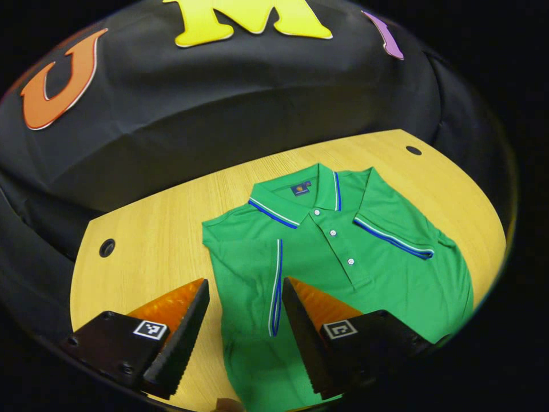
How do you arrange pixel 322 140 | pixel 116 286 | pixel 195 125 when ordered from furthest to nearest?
pixel 322 140
pixel 195 125
pixel 116 286

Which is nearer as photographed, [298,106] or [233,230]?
[233,230]

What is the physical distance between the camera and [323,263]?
21.4 centimetres

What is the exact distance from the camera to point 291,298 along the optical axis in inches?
4.64

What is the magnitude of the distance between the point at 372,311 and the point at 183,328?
0.19 meters

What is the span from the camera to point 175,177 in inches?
14.83

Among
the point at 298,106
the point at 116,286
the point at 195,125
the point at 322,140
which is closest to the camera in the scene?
the point at 116,286

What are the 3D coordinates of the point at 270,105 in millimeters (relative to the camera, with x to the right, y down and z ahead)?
(-1, -235, 324)

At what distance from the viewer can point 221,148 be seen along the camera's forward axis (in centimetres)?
36.9

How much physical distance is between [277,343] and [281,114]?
0.44 metres

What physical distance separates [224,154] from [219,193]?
107 mm

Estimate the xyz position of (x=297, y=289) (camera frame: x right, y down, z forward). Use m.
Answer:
(0.019, 0.069, 0.122)

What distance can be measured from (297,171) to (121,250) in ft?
1.31

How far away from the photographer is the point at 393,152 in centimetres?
38.8

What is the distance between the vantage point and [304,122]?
38.6 centimetres

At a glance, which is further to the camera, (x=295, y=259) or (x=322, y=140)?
(x=322, y=140)

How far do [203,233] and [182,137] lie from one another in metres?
0.22

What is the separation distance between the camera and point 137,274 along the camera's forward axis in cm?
21.9

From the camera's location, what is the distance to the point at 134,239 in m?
0.28

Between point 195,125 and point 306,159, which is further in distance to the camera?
point 306,159

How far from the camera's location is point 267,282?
0.20 meters

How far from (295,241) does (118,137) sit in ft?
1.29

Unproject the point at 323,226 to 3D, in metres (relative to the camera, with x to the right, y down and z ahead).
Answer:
(0.070, 0.033, 0.254)
